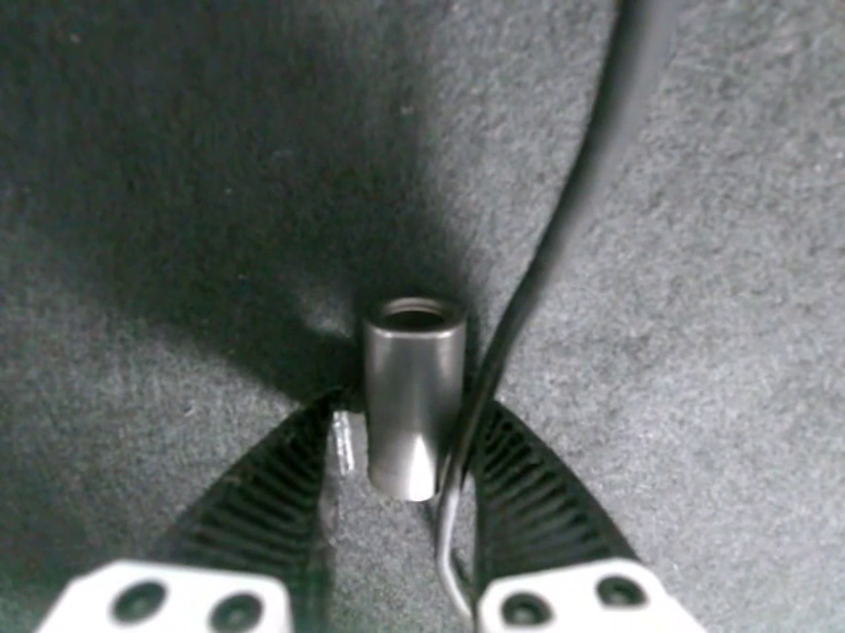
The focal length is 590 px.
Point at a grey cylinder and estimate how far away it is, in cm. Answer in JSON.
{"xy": [415, 335], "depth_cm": 10.2}
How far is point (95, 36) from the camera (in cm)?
9.5
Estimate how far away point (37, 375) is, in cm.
12.1
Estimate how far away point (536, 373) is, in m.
0.118
